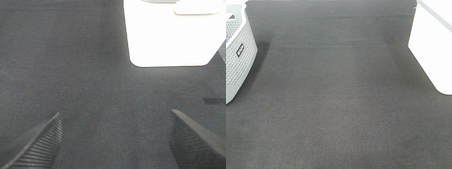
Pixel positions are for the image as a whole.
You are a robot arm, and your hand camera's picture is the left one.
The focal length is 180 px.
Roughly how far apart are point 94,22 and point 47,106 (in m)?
0.342

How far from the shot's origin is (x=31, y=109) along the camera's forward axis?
0.398 metres

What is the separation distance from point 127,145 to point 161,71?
218 millimetres

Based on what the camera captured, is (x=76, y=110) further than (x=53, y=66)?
No

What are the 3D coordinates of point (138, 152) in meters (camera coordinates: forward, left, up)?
(0.339, -0.048, -0.142)

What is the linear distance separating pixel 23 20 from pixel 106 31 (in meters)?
0.290

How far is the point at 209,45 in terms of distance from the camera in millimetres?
410

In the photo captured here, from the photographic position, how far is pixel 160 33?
378mm

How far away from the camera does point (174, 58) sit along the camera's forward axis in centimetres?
44.5

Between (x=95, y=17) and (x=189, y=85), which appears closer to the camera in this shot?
(x=189, y=85)

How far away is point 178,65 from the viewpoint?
0.468 metres

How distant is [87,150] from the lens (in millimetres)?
341

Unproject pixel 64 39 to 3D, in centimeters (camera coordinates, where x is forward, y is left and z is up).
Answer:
(55.4, 15.2, 12.2)

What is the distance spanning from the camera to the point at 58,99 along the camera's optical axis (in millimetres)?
415

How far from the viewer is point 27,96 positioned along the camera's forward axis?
0.419 meters

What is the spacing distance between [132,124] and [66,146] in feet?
0.456

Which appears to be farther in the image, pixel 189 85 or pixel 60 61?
pixel 60 61
